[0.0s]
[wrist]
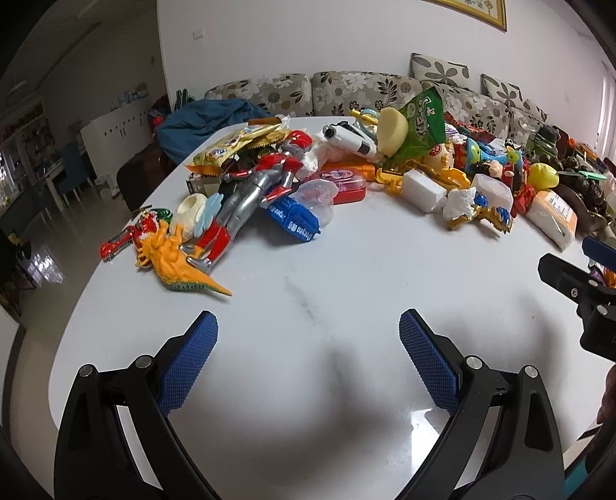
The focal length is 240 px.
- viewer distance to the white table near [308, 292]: 18.8cm
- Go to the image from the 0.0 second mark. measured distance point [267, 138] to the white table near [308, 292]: 18.4cm
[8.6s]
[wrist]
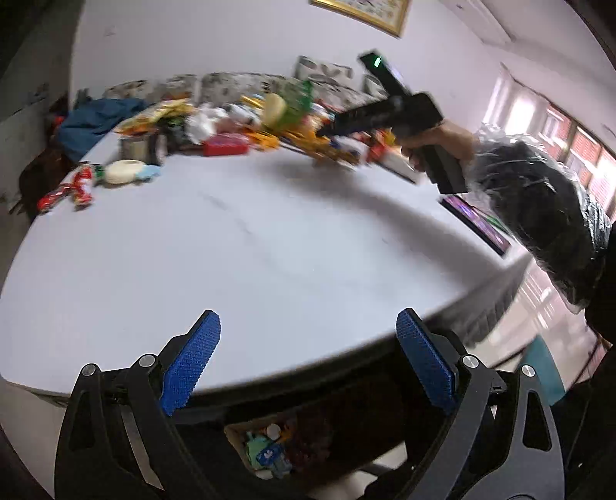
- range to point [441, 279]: 22.8cm
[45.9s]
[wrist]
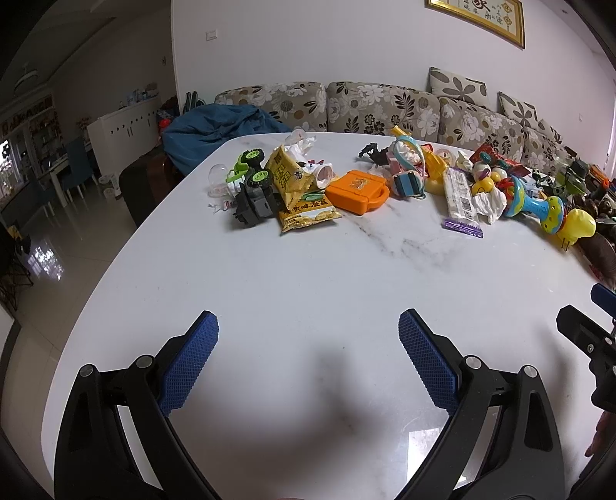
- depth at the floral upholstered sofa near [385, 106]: 126.9cm
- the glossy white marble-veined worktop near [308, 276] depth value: 22.0cm
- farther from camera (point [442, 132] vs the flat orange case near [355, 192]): Point [442, 132]
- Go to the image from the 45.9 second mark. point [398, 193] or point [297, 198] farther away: Point [398, 193]
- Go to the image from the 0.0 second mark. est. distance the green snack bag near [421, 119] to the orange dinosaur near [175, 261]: 31.7cm
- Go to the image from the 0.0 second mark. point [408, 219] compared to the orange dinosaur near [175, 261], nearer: The orange dinosaur near [175, 261]
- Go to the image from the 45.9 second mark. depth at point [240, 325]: 18.4cm
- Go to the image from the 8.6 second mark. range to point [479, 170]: 21.5cm
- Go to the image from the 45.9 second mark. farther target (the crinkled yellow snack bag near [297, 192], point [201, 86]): Point [201, 86]
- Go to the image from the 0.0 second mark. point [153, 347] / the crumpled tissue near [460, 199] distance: 32.3cm
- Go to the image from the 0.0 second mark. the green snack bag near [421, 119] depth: 24.3cm
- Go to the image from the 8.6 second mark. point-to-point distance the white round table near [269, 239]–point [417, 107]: 23.4cm
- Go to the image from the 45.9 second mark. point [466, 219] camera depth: 25.2cm
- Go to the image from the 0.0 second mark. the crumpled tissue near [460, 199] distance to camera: 21.4cm
